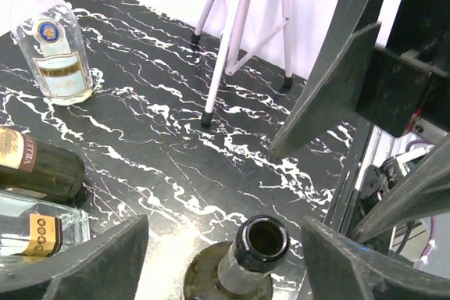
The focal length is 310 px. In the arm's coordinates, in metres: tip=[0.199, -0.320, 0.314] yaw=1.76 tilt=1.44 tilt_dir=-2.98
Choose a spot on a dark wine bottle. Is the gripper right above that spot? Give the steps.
Dark wine bottle: pixel (24, 166)
Spot straight below the gripper: (202, 279)
Gap right in the image ≈ -0.206 m
Gap up in the image ≈ 0.145 m
Image right, in the arm's axes = (cos(yaw), sin(yaw)) = (cos(1.76), sin(1.76)) = (-0.188, 0.982)
Image up, in the arm's axes = (-sin(yaw), cos(yaw)) = (-0.982, -0.188)
Move = gap right × image right + gap up × image up = -0.206 × (-0.188, 0.982) + 0.145 × (-0.982, -0.188) = (-0.104, -0.230) m
New position = tip + move = (0.199, -0.320) + (-0.104, -0.230) = (0.095, -0.550) m
Distance to move = √((-0.104)² + (-0.230)²) = 0.252 m
Lined up (within 0.02 m)? 0.252 ≥ 0.02, so no
